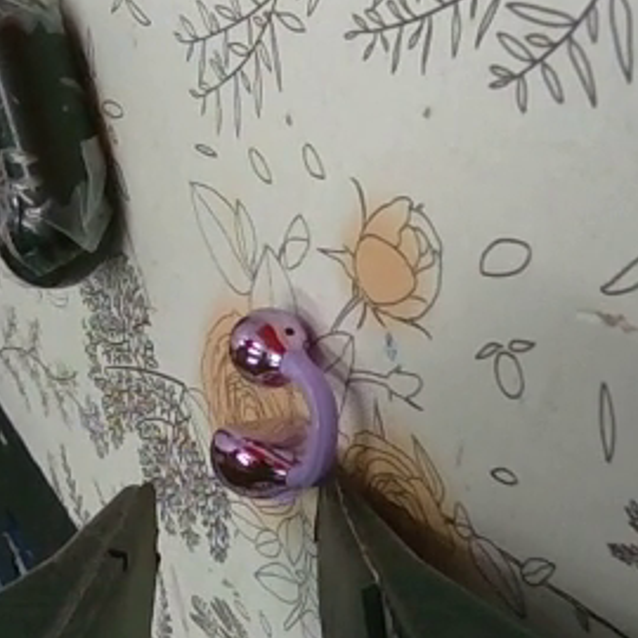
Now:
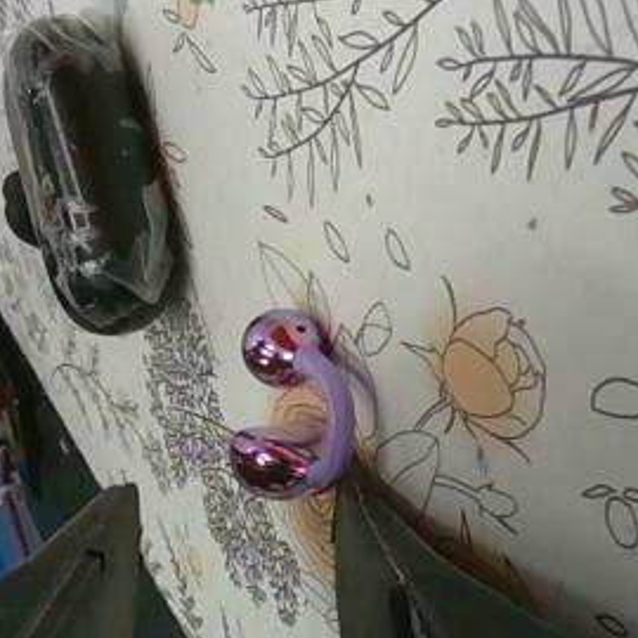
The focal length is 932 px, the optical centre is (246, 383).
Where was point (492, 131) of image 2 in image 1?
[392, 34]
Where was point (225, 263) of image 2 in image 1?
[160, 209]
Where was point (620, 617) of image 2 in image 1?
[510, 467]
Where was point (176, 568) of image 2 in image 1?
hidden
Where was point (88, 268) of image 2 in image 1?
[29, 216]
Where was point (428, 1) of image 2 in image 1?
out of view
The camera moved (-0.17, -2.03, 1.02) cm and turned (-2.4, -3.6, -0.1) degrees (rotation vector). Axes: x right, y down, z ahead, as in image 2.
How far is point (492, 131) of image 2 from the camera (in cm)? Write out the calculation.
In image 1: (392, 34)
Lens distortion: small
With the camera's turn undone = (392, 34) rotated by (2.4, 3.6, 0.1) degrees = (456, -16)
Disparity in y = -16 - 131 = -147 px
Pixels from centre = -16 - 383 = -399 px
Depth = (focal length * move down - pixels from centre * move ahead) / disparity = (932 * (-2.03) - (-399) * 1.02) / (-147) = (-1891.96 - (-406.98)) / (-147) = -1484.98 / (-147) = 10.1 cm
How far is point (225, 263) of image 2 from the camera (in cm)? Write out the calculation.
In image 1: (160, 209)
Lens distortion: small
With the camera's turn undone = (160, 209) rotated by (2.4, 3.6, 0.1) degrees = (219, 169)
Disparity in y = 169 - 263 = -94 px
Pixels from centre = 169 - 383 = -214 px
Depth = (focal length * move down - pixels from centre * move ahead) / disparity = (932 * (-2.03) - (-214) * 1.02) / (-94) = (-1891.96 - (-218.28)) / (-94) = -1673.68 / (-94) = 17.8 cm
